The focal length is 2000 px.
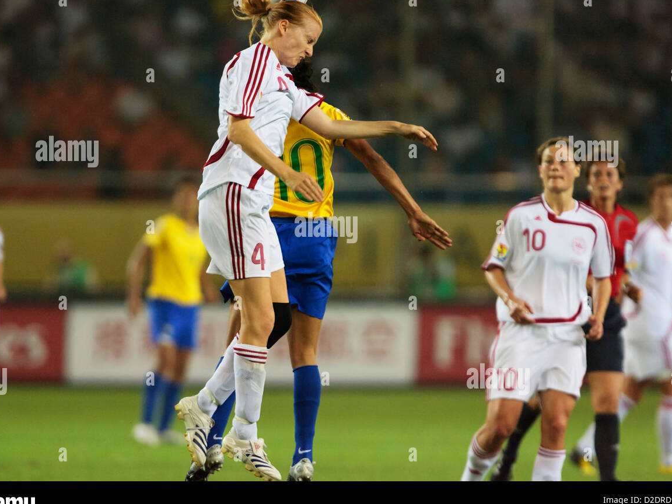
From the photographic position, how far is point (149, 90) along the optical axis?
3477 cm

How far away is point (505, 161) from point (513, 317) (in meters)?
22.4

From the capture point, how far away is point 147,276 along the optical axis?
2885 centimetres

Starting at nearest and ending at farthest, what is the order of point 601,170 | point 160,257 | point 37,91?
point 601,170 → point 160,257 → point 37,91

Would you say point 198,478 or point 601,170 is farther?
point 601,170

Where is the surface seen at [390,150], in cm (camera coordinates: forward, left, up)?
(3118, -85, 157)

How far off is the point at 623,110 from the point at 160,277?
16.7 m

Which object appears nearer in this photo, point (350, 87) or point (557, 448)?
point (557, 448)

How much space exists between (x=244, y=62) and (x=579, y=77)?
26.8 m

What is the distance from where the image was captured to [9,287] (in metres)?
28.0

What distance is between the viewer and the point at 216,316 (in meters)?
26.3

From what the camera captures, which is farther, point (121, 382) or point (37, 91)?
point (37, 91)

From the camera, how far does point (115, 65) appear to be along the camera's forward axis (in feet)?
115

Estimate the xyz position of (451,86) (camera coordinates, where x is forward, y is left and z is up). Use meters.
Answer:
(34.83, -2.00, 2.88)

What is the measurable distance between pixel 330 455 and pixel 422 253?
12926mm

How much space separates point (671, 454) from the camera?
15331 mm

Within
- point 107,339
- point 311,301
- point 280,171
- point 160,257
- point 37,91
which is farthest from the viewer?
point 37,91

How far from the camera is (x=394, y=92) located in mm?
33790

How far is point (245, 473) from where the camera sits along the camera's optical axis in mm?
14057

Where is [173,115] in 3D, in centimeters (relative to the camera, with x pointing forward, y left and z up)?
(3430, 278, 233)

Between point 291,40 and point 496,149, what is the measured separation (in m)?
24.1

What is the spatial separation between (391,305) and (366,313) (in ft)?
1.21

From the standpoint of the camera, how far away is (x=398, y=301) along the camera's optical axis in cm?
2702
